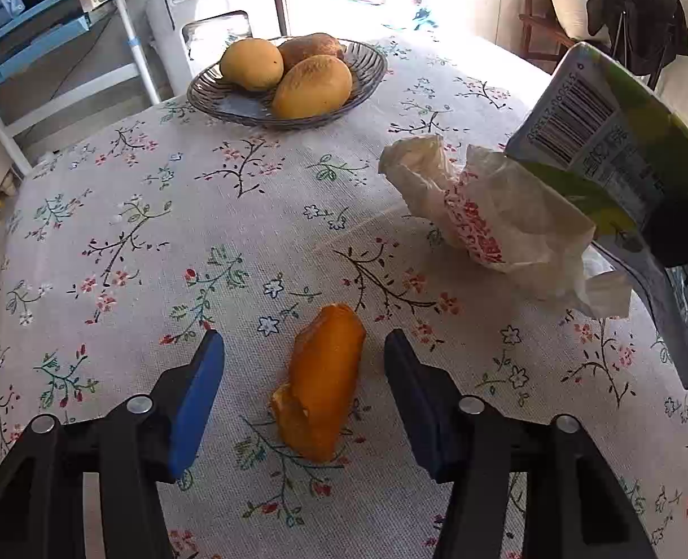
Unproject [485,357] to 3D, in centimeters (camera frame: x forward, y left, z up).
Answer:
(12.6, -5.6, -3.1)

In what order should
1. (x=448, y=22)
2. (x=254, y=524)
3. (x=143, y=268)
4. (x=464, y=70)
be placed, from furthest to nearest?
(x=448, y=22) > (x=464, y=70) > (x=143, y=268) > (x=254, y=524)

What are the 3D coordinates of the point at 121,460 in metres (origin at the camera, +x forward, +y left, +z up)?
(0.053, 0.043, -0.038)

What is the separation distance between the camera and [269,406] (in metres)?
0.12

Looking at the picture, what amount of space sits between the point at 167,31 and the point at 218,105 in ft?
2.57

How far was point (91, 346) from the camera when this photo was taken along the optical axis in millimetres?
125

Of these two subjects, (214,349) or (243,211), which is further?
(243,211)

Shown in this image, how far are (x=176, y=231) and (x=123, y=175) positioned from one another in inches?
2.99

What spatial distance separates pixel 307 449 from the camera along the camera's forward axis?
10.2 centimetres

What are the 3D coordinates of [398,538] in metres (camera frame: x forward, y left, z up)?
(0.091, -0.021, -0.086)

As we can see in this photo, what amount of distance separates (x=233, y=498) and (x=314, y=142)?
0.19m

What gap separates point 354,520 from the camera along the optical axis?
95 millimetres

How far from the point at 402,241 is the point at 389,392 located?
69 mm

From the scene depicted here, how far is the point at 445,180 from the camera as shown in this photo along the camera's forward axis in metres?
0.12

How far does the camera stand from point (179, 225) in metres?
0.16

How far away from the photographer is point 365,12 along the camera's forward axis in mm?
780

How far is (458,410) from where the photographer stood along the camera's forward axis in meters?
0.08

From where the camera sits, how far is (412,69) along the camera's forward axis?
0.818 feet

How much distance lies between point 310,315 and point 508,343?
0.08m

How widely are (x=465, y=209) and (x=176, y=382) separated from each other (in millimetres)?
105

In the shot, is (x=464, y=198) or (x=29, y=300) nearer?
(x=464, y=198)

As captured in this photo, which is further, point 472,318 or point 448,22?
point 448,22

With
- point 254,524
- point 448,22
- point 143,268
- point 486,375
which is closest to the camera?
point 254,524
